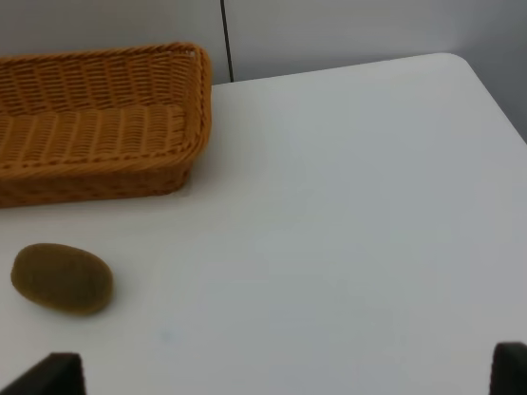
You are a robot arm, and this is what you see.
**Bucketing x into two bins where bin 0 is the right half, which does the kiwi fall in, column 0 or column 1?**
column 1

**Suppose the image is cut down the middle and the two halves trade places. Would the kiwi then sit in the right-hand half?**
yes

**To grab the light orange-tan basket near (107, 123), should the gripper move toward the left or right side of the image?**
left

